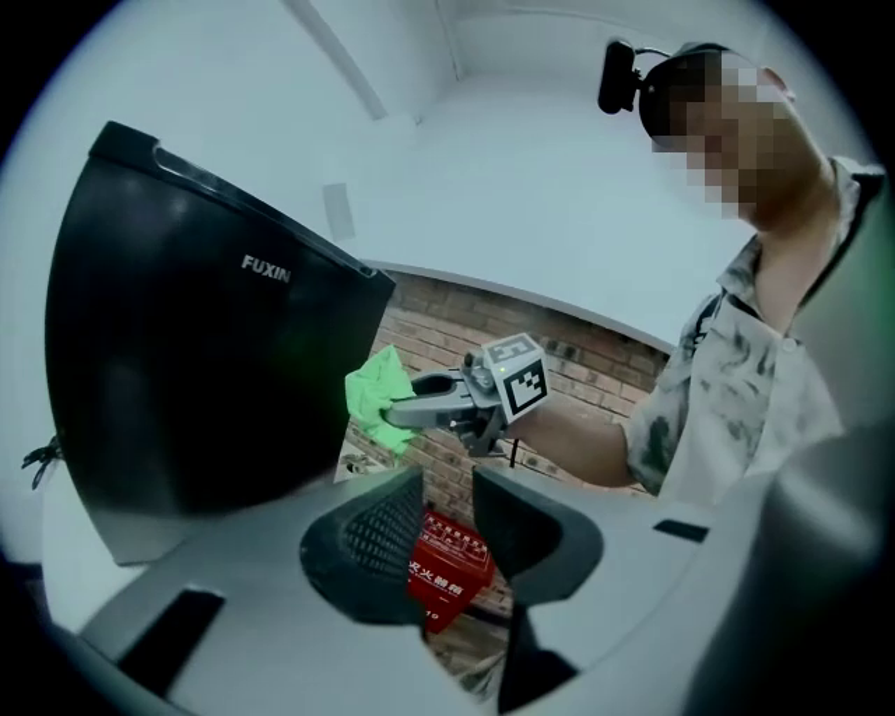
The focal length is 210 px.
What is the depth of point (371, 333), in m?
0.343
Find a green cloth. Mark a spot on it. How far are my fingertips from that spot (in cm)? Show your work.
Where the fingertips would meet: at (461, 456), depth: about 11.0 cm
Green cloth: at (381, 381), depth: about 22.0 cm
Forward = object depth - fingertip depth = 22.0 - 11.0 = 11.0 cm
Right of the fingertips: about -7.9 cm
Down from the fingertips: about -3.0 cm
Distance = sqrt(forward^2 + right^2 + down^2) = sqrt(11.0^2 + (-7.9)^2 + (-3.0)^2) = 13.9 cm
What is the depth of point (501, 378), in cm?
20.4
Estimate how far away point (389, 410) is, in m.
0.214
